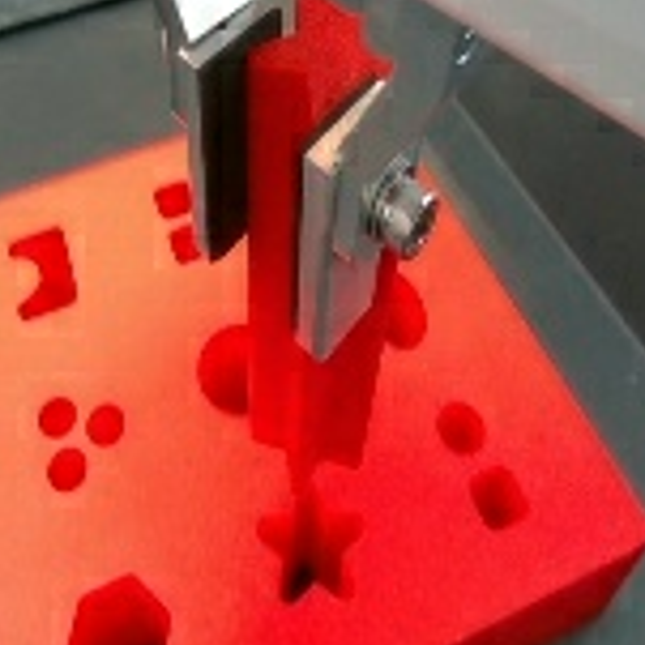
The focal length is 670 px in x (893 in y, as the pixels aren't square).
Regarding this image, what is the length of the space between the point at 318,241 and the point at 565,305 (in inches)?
10.69

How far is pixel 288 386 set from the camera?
0.169 m

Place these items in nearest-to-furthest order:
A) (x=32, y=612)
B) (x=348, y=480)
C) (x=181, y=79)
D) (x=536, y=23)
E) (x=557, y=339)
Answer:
(x=536, y=23), (x=181, y=79), (x=32, y=612), (x=348, y=480), (x=557, y=339)

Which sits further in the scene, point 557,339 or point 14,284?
point 557,339

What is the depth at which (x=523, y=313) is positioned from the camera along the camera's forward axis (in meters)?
0.362

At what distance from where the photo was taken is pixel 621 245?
0.360 metres

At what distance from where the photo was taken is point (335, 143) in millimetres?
119

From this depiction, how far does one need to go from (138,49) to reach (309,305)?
1.274 ft

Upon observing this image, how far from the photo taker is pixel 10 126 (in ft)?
1.390

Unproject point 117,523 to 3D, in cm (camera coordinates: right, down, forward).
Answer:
(-7.3, 5.4, 22.8)

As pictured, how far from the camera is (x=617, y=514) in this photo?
0.245m

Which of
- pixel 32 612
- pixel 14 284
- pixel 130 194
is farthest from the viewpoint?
pixel 130 194

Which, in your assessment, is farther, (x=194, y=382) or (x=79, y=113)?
(x=79, y=113)

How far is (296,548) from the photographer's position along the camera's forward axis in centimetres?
25.4

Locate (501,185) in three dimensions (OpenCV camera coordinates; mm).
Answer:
(104, -59, 414)

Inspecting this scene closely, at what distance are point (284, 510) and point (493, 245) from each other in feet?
0.664

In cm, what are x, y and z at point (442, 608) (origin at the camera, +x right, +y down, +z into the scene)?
(4.0, 7.1, 22.1)

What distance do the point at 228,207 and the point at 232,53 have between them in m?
0.026

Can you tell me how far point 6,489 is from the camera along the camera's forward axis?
23.1cm

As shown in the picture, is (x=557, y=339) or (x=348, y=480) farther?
(x=557, y=339)

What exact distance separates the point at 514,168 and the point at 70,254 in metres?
0.263

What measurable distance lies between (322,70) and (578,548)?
0.167m

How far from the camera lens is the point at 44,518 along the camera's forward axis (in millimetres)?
226
